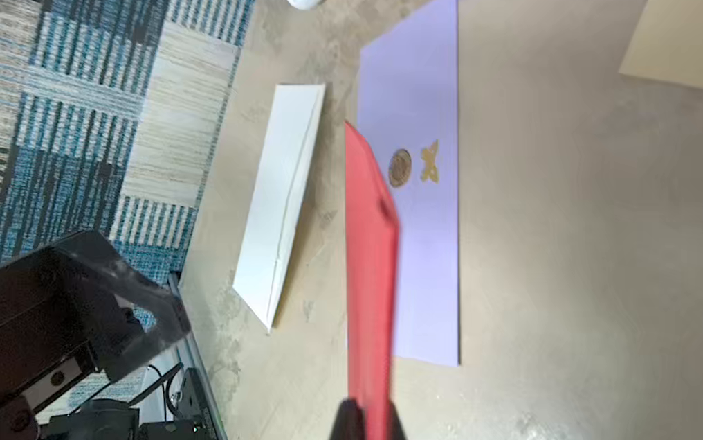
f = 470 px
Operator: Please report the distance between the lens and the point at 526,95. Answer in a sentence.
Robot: The range from the camera to the point at 526,95 is 239 mm.
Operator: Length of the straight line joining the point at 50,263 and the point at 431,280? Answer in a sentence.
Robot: A string stretched from the point at 50,263 to the point at 431,280 would measure 194 mm.
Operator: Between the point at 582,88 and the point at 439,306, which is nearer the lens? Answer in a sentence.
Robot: Checking the point at 439,306 against the point at 582,88, the one with less depth is the point at 582,88.
